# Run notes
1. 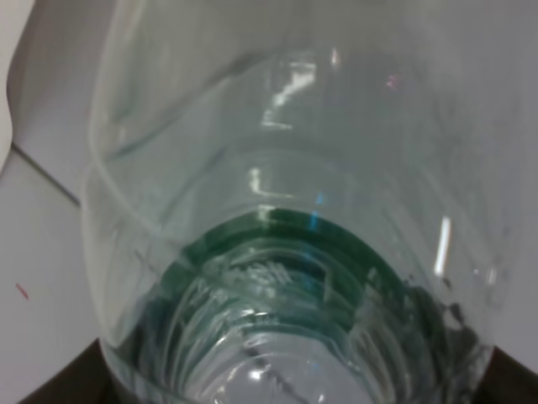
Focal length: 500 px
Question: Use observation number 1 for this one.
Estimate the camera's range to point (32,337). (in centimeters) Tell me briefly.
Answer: Its depth is about 34.6 cm.

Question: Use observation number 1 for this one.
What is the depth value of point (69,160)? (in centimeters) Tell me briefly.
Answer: Somewhere near 31.8 cm.

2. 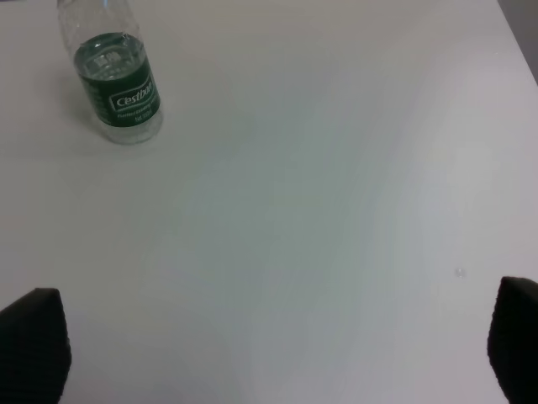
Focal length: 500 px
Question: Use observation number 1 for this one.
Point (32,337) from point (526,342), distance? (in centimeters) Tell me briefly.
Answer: I'd say 31.0 cm.

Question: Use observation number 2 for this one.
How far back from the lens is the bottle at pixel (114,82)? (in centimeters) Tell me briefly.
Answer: Looks like 40.7 cm.

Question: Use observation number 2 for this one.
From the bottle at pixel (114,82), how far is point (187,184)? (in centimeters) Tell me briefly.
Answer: roughly 10.2 cm

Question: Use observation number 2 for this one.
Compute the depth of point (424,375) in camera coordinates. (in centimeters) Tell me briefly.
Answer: I'd estimate 34.4 cm.

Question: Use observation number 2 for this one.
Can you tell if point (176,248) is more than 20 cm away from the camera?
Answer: yes

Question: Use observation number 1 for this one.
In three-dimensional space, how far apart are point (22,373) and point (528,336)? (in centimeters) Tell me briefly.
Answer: It comes to 31.8 cm.

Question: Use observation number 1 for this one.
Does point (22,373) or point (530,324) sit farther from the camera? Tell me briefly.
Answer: Point (22,373) is the more distant one.

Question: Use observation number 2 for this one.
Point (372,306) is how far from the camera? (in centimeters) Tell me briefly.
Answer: About 37.5 cm from the camera.

